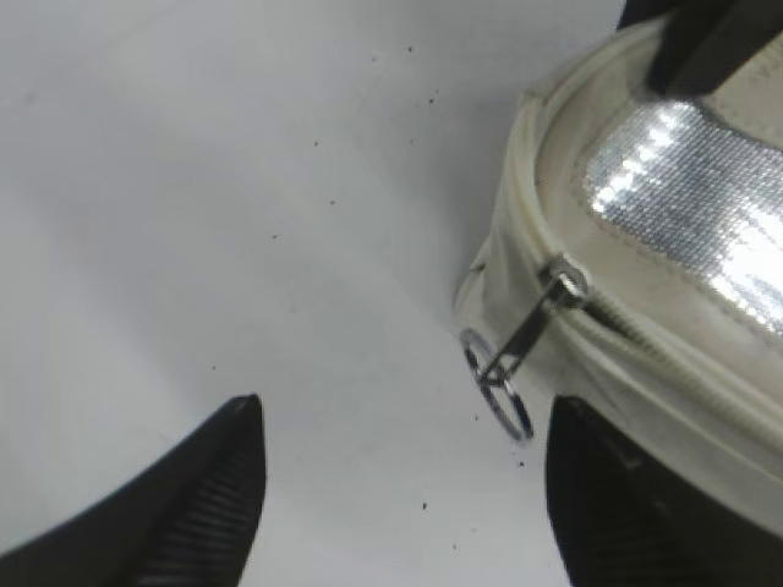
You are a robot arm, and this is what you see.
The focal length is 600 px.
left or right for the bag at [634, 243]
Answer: Confirmed: right.
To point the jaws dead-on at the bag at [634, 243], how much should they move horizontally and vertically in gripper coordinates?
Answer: Go 5.3 centimeters to the right and 3.2 centimeters up.
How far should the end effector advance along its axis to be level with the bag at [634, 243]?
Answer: I'd say 3.4 centimeters.
